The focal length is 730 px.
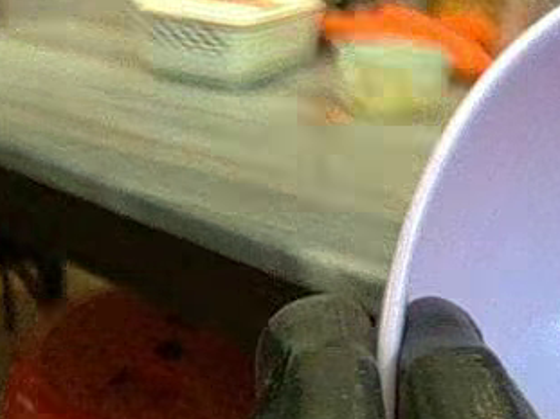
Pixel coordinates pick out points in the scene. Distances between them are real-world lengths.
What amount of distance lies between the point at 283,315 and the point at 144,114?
47.8 centimetres

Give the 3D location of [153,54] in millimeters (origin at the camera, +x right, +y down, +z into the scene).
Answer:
(-106, -129, 643)

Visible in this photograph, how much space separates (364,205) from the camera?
1.325ft

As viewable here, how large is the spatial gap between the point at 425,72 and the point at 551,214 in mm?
467

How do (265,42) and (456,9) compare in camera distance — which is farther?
(456,9)

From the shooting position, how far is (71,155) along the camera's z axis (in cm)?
45.2

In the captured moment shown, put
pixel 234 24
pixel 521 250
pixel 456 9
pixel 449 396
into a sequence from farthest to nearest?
pixel 456 9, pixel 234 24, pixel 521 250, pixel 449 396

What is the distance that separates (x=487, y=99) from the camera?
0.092 metres

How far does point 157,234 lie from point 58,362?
30.9cm

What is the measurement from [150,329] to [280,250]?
42.5 cm

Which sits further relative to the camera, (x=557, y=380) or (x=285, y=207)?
(x=285, y=207)

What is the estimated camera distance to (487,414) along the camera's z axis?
2.53 inches

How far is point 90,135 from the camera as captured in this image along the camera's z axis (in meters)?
0.488

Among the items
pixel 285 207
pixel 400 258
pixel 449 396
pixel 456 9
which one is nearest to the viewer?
pixel 449 396

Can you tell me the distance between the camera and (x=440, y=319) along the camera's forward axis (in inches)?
3.29

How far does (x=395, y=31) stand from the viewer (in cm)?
79.9

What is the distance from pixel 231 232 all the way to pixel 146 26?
1.044ft

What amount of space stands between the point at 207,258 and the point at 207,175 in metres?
0.051

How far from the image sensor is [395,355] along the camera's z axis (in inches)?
3.11

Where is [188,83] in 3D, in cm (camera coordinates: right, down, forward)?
(-7.7, -10.5, 64.2)

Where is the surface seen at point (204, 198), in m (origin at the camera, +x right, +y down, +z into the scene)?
(-0.040, -0.005, 0.399)

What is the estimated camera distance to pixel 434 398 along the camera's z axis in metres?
0.067
